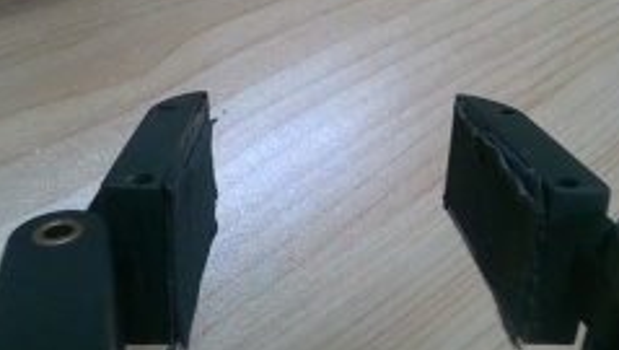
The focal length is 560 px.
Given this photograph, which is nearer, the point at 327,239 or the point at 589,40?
the point at 327,239

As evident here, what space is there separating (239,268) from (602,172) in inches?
5.06

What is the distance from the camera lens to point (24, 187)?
128mm

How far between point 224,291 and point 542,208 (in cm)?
7.9

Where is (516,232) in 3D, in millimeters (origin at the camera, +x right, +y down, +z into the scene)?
(30, 8, 84)

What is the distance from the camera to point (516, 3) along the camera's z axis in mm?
217

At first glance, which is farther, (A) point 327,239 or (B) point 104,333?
(A) point 327,239

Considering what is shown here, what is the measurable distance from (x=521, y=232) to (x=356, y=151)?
83mm

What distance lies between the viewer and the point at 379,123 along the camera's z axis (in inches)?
6.67

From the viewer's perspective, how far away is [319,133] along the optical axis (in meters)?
0.161

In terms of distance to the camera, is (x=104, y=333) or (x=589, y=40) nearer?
(x=104, y=333)

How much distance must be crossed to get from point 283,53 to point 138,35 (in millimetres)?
43

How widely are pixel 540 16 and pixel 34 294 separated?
210 millimetres

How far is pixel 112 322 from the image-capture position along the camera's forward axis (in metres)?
0.061

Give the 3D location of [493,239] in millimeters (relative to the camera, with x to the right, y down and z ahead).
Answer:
(30, 10, 92)

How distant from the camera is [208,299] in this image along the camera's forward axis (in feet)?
0.429

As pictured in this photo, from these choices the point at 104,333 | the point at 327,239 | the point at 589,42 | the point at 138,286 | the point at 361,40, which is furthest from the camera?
the point at 589,42

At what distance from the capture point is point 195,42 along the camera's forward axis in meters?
0.161

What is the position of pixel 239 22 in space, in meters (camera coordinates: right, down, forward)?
(-0.021, -0.047, 0.170)

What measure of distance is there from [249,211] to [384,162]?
0.143 ft

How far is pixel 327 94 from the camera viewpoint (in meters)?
0.168

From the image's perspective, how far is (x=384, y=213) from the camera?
0.156 meters

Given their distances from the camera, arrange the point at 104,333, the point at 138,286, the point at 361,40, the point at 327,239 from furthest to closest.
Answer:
the point at 361,40 → the point at 327,239 → the point at 138,286 → the point at 104,333
